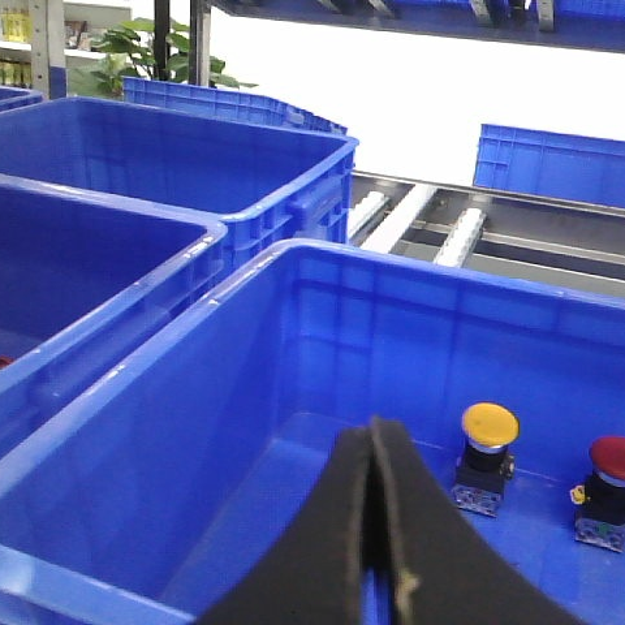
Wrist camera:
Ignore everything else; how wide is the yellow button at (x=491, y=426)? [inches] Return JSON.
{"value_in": 1.5}
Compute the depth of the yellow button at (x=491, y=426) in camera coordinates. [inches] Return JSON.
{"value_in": 16.7}
